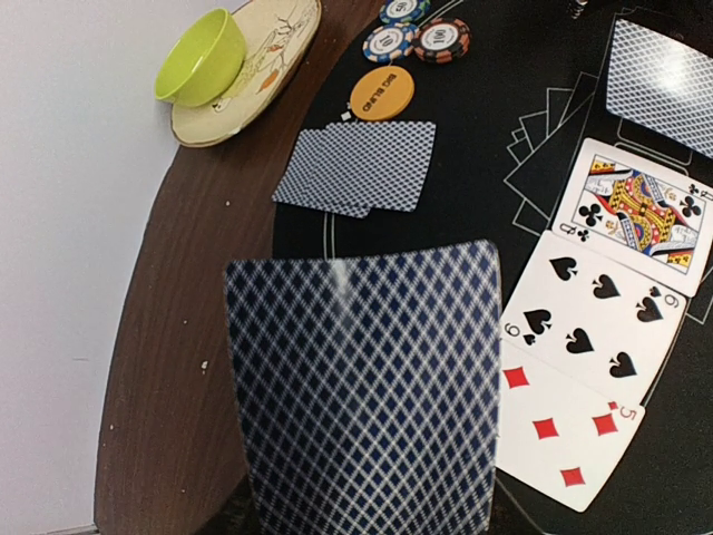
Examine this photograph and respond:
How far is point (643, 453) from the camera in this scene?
5.32 inches

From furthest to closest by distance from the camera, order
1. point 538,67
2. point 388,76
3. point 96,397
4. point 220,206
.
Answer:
point 96,397
point 220,206
point 388,76
point 538,67

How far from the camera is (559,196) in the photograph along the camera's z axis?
7.06 inches

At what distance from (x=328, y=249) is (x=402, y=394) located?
0.183 meters

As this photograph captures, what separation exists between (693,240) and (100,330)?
528 mm

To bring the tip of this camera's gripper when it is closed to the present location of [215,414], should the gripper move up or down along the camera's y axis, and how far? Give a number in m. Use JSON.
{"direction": "down", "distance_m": 0.055}

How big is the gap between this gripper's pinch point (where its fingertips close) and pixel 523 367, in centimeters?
11.1

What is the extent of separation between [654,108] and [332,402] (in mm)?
202

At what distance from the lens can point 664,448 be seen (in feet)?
0.427

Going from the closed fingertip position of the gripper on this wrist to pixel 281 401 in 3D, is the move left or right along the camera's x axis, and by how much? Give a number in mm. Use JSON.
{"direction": "left", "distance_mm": 17}

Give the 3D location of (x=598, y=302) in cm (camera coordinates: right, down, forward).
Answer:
(11.3, 1.2, 15.9)

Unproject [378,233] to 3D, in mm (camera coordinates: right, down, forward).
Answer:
(7, -27, 226)

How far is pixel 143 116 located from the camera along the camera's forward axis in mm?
332

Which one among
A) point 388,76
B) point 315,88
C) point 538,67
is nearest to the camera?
point 538,67

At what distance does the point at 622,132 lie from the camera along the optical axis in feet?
0.543

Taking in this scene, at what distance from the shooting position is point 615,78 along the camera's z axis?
0.144 metres

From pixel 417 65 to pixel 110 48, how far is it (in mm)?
308

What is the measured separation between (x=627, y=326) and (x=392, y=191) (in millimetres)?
152

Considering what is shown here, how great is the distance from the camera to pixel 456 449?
64mm

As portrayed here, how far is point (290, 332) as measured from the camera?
0.222 feet

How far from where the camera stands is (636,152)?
160 millimetres

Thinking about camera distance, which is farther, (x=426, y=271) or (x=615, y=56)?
(x=615, y=56)

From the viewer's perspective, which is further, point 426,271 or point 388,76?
point 388,76

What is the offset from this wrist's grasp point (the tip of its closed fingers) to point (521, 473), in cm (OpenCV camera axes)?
(7.7, 4.5, 6.8)

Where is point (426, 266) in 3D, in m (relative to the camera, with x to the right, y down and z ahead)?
(0.010, -0.002, 0.064)

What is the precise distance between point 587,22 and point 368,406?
27.0cm

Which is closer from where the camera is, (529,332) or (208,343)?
(529,332)
